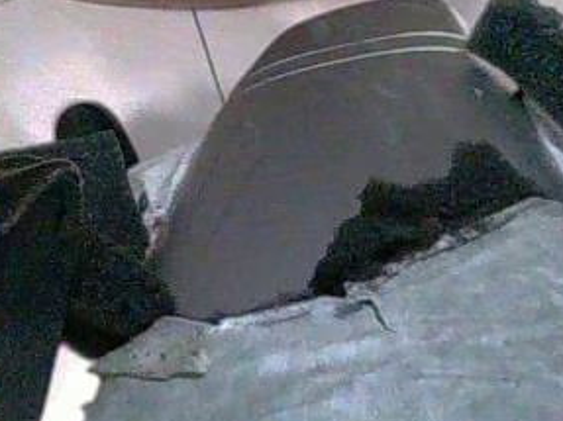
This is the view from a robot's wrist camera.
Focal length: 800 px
[INFO] the spot at pixel (361, 149) vs the spot at pixel (405, 396) closest: spot at pixel (405, 396)
[INFO] further back: the spot at pixel (26, 206) or the spot at pixel (550, 100): spot at pixel (550, 100)
[INFO] depth diff the spot at pixel (161, 235) - the spot at pixel (495, 237) (centimetres): 3
